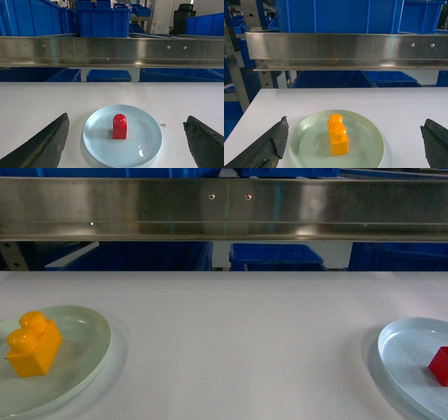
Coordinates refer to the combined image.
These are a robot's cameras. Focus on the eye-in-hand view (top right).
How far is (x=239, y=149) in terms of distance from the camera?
0.315 meters

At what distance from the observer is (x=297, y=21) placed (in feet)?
1.384

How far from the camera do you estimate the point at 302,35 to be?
0.430 meters

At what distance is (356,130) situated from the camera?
358 mm

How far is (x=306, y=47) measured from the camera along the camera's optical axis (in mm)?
442

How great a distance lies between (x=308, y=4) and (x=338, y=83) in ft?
2.057

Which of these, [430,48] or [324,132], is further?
[430,48]

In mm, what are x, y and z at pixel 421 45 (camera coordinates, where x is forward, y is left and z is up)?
(452, -237, 107)

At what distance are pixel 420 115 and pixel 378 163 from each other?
0.730ft

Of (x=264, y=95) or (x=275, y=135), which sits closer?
(x=275, y=135)

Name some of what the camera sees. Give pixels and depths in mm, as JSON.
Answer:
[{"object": "yellow block", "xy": [338, 134], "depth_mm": 279}]

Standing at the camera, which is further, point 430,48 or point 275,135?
point 430,48

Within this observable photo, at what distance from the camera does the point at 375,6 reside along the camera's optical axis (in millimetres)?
411

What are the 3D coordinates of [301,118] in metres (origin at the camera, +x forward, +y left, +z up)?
(0.400, 0.084, -0.084)

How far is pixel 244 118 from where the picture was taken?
399 mm

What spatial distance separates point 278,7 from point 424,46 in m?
0.396

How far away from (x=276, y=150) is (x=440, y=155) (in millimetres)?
83

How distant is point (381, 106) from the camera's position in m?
0.452
